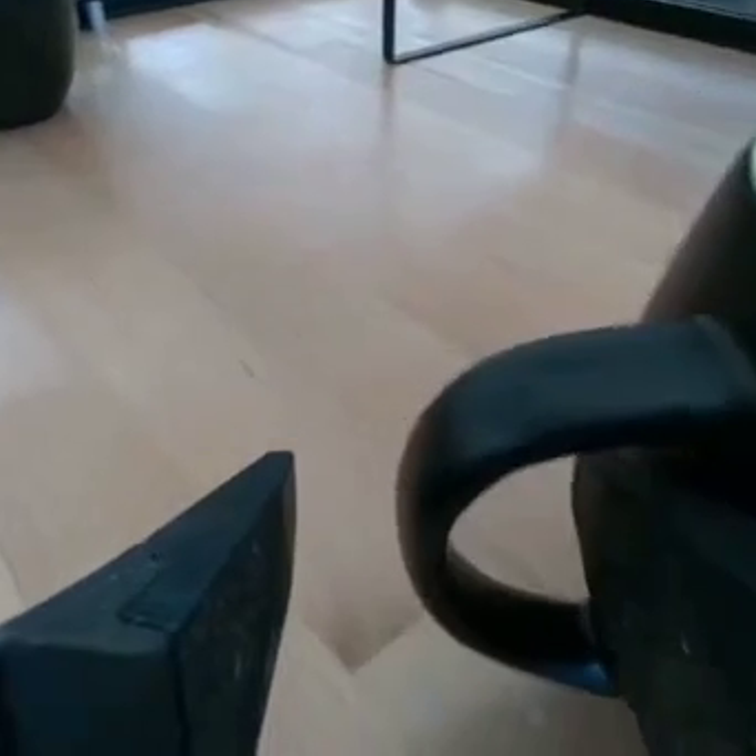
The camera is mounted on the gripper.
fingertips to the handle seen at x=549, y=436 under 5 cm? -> Yes.
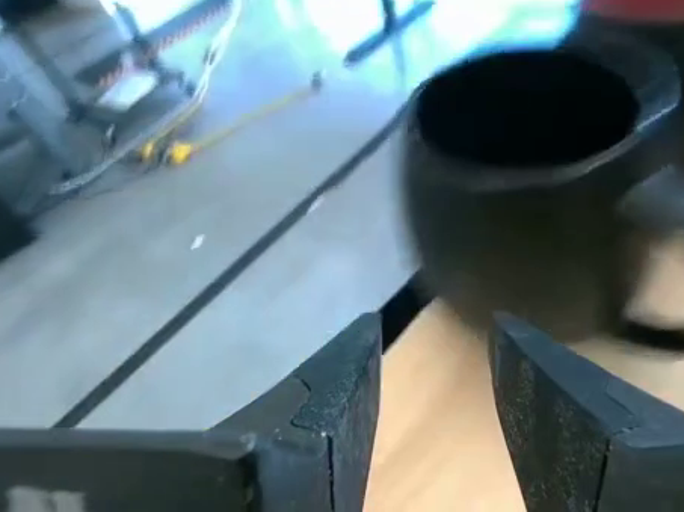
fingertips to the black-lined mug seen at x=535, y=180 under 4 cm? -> No.
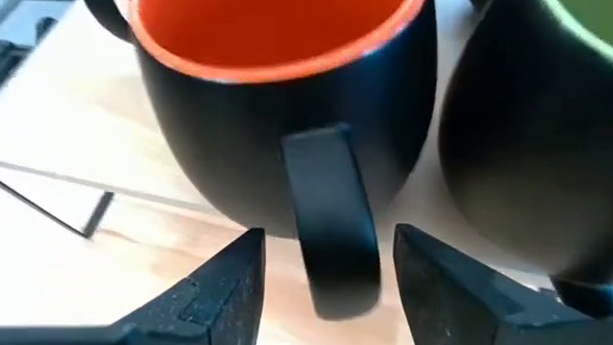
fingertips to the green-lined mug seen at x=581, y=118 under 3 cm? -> No.
